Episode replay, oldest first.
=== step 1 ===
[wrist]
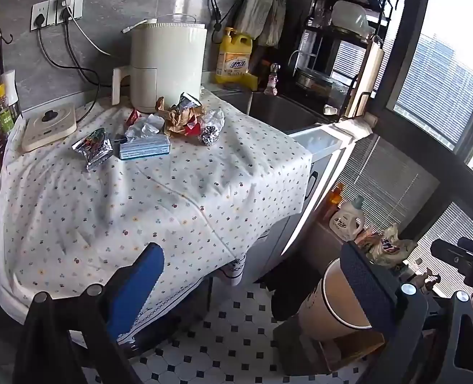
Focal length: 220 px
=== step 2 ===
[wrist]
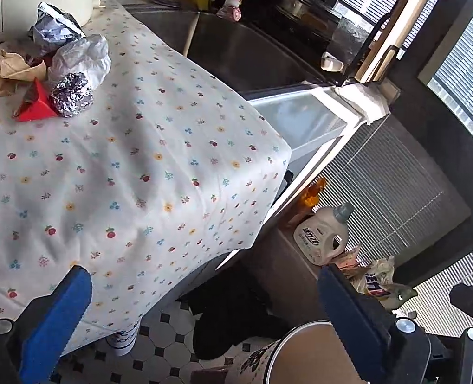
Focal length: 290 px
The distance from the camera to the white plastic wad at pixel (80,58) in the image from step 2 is 23.1 centimeters.
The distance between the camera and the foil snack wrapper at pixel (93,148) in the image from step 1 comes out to 37.0 centimeters.
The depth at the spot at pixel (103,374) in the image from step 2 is 78.4 centimeters.
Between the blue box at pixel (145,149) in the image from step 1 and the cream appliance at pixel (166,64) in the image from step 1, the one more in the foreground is the blue box.
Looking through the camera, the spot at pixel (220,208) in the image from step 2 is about 28.0 centimeters away.
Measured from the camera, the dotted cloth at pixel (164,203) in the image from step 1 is 33.6 centimeters away.
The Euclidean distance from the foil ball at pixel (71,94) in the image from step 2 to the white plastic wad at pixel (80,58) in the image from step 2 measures 4.6 centimeters.
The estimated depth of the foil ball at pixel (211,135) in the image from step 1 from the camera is 46.0 centimeters.
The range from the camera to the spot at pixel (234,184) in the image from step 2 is 27.7 centimeters.
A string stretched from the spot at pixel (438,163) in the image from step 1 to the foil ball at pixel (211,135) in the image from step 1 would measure 89.7 centimeters.
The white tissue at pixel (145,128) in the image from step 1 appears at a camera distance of 43.1 centimeters.
